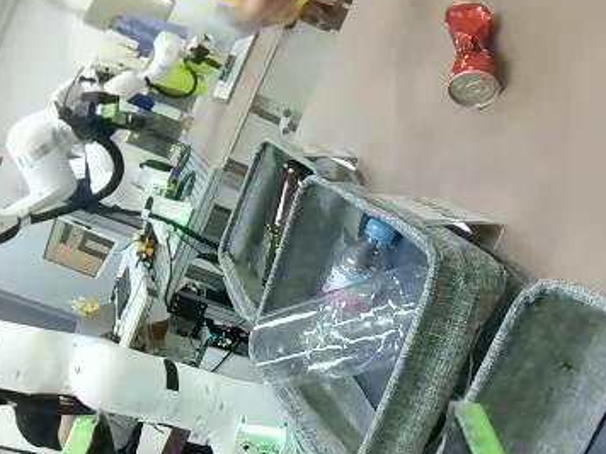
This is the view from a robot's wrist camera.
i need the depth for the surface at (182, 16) 5450 millimeters
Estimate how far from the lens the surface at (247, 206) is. 1024 millimeters
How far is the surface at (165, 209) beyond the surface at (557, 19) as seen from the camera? 1983 millimeters
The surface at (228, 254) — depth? 1027 millimeters
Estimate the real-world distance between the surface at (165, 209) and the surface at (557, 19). 2145 millimeters
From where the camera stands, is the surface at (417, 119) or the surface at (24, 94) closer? The surface at (417, 119)
